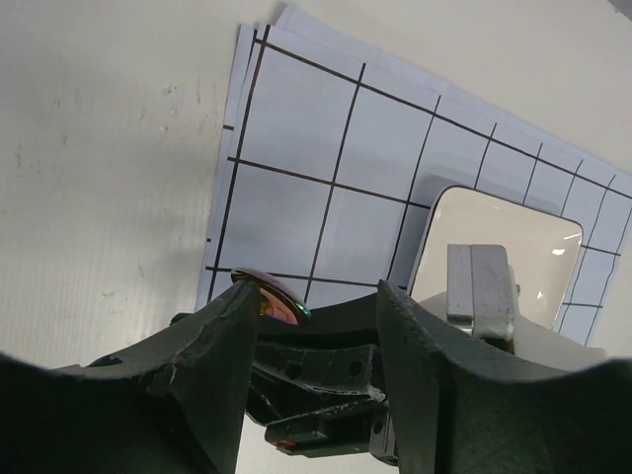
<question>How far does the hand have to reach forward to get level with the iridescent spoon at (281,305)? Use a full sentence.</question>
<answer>For the fingertips to be even with the iridescent spoon at (281,305), the arm must advance 0.010 metres.</answer>
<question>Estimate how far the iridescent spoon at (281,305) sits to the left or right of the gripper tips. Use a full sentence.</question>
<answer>Measured sideways from the fingers, the position of the iridescent spoon at (281,305) is 0.016 metres to the left.</answer>
